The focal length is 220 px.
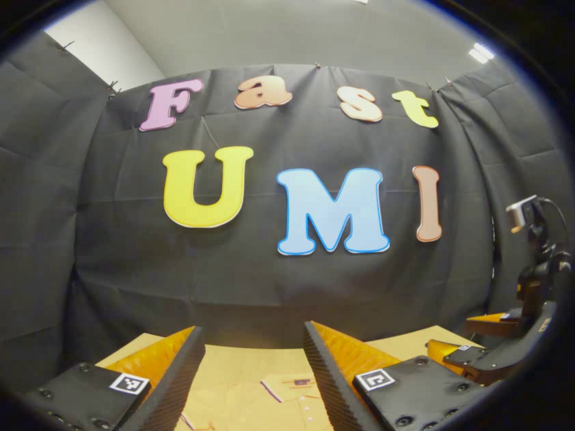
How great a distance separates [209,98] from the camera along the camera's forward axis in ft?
2.779

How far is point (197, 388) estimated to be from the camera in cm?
34.9

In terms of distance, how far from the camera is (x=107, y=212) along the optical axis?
0.693 m

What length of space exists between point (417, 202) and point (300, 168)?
1.607 feet

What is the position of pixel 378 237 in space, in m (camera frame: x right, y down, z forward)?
(0.325, 0.084, 0.722)

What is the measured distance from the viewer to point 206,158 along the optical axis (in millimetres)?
774

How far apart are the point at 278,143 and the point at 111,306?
103.1 centimetres

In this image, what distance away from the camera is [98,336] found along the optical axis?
561 millimetres

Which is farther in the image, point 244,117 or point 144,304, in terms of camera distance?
point 244,117

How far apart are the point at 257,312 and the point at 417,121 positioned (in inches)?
46.56

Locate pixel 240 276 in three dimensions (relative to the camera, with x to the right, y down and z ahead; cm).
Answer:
(-15.2, 22.6, 67.7)

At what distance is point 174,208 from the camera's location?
72.2cm

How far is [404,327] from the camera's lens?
2.204 feet

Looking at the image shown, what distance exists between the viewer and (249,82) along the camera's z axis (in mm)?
872

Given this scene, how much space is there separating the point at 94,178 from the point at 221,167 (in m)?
0.662

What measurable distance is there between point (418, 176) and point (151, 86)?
1461mm

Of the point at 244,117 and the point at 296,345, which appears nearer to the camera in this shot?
the point at 296,345

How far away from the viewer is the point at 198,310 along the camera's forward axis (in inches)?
25.14

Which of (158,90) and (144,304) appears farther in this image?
(158,90)

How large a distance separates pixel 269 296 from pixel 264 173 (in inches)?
19.01

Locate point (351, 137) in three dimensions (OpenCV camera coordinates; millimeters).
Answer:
(271, -357, 812)
